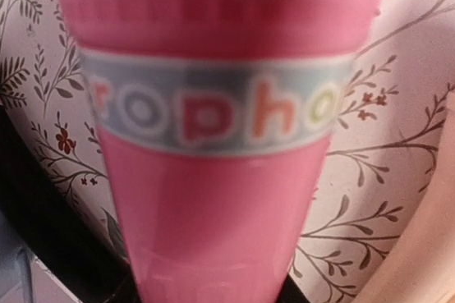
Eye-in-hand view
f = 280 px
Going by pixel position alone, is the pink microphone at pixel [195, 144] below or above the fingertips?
Above.
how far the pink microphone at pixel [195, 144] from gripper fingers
Approx. 0.072 m.
